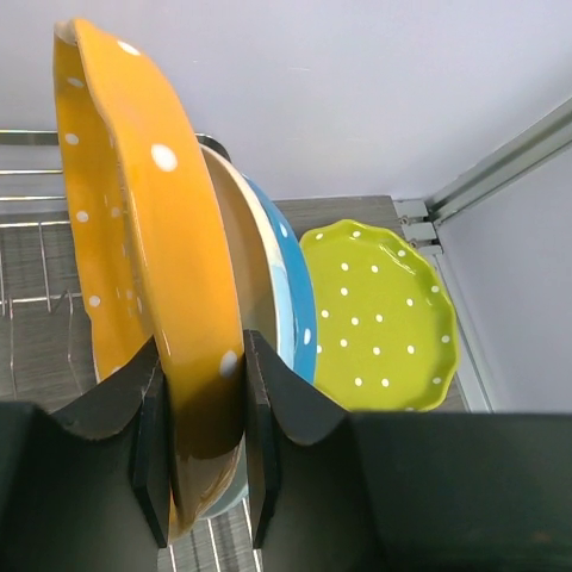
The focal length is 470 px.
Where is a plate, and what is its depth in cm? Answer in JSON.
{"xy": [137, 175], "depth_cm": 10.3}
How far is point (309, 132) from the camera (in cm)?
37.2
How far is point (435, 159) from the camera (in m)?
0.466
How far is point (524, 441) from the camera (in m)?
0.034
